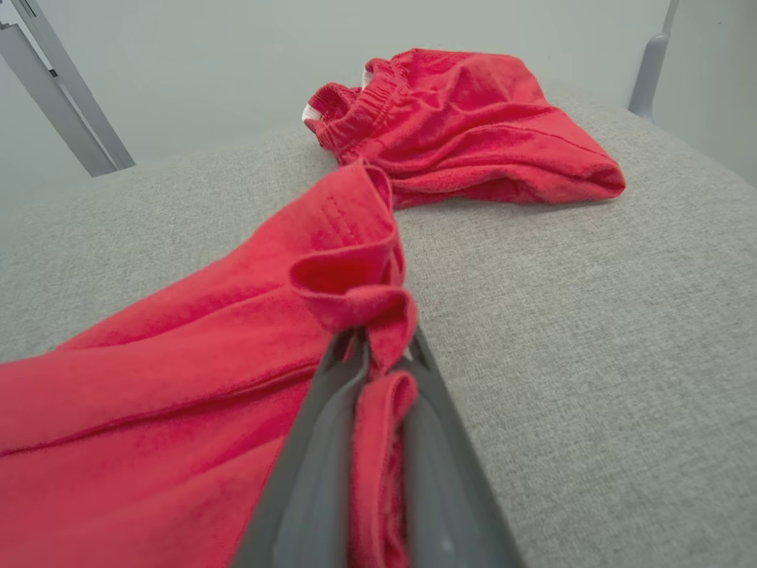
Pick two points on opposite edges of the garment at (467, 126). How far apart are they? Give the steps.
Actual span ≈ 16.0 cm
Edges: (313, 131), (574, 123)
Apparent span = √((574 − 313)² + (131 − 123)²) = 261 px
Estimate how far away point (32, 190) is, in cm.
65.2
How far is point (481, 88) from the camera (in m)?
0.243
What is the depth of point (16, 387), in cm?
14.5
